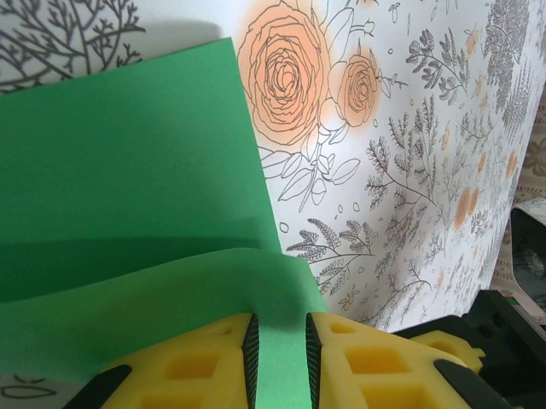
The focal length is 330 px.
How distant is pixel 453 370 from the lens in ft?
0.196

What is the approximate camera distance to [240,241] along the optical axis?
0.094 metres

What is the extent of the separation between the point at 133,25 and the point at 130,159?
2.6cm

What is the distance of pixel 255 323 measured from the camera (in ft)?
0.280

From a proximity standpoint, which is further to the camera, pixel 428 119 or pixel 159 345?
pixel 428 119

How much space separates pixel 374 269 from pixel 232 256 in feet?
0.376

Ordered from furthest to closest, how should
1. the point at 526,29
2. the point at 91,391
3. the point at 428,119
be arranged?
the point at 526,29 > the point at 428,119 > the point at 91,391

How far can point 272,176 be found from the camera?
4.00 inches

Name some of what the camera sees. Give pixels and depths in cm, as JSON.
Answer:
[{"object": "sheet", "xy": [128, 196], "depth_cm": 6.8}]

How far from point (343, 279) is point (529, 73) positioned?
1.367 ft

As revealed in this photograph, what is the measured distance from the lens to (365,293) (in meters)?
0.176

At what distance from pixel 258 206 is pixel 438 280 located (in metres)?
0.254

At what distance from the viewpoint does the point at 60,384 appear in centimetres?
6.8

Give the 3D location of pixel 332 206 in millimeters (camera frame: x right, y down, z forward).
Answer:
(22, 1, 131)

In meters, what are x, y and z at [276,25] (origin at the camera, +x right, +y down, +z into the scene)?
(0.000, -0.048, 0.089)

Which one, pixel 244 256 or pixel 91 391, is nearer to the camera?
pixel 91 391

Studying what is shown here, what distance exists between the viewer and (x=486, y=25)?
0.752 feet

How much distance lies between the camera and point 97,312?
0.065 metres
